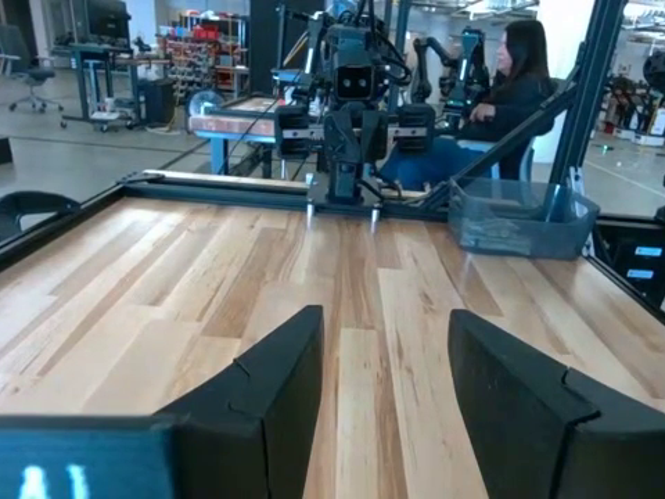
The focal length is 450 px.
| the point at (164, 381) distance to camera | 0.35 meters |
| the point at (143, 49) or the point at (13, 272) farther away | The point at (143, 49) |
| the point at (198, 63) / the point at (143, 49) distance | 0.55 meters |
| real distance the point at (212, 78) to the point at (164, 381) | 4.35 meters |
| closest between the point at (446, 287) and the point at (198, 63) | The point at (446, 287) |
